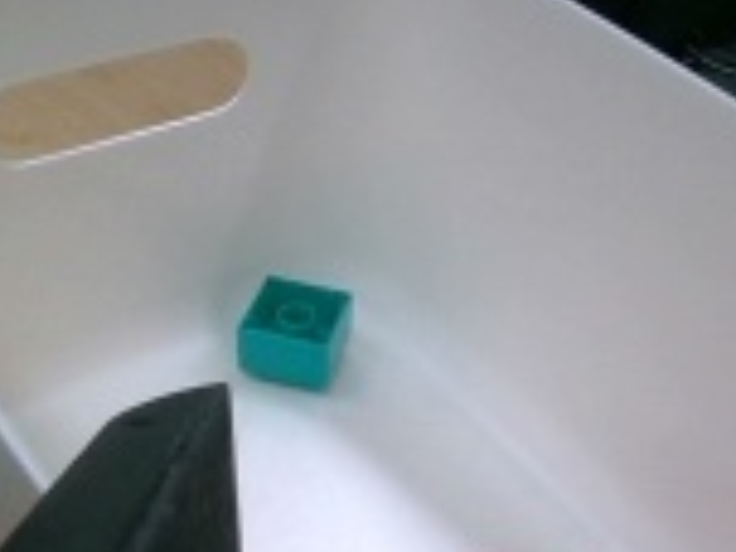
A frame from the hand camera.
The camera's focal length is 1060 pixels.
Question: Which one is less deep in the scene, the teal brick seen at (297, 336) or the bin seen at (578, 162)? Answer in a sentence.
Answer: Of the teal brick seen at (297, 336) and the bin seen at (578, 162), the one in front from the camera's view is the bin.

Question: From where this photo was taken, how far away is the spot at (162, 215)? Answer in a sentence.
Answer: The estimated depth of the spot at (162, 215) from the camera is 0.350 meters.

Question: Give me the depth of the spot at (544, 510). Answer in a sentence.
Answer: The spot at (544, 510) sits 0.332 meters from the camera.

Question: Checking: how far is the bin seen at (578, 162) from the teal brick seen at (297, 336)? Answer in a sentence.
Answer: The real-world distance between the bin seen at (578, 162) and the teal brick seen at (297, 336) is approximately 0.112 meters.

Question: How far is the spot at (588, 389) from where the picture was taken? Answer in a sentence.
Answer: The camera is separated from the spot at (588, 389) by 0.328 meters.

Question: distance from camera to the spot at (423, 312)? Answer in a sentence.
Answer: Looking through the camera, the spot at (423, 312) is about 0.380 meters away.

